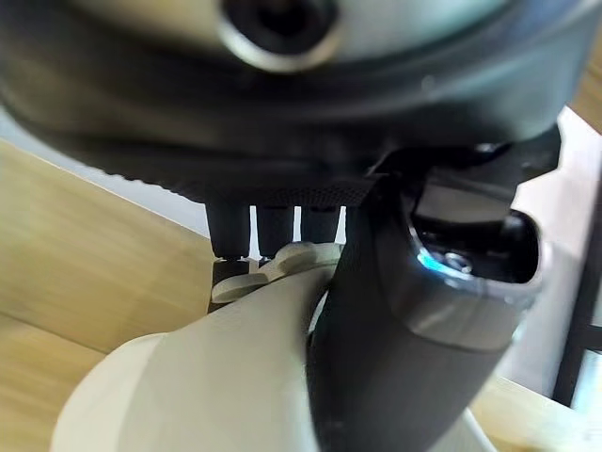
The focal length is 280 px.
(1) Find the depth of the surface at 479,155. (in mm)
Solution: 60 mm
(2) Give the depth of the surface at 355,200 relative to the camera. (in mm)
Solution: 74 mm
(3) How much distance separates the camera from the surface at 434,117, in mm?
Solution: 53 mm
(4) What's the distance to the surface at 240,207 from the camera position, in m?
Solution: 0.118 m
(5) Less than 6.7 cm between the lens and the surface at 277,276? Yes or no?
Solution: no
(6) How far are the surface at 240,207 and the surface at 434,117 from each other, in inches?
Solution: 3.3 in
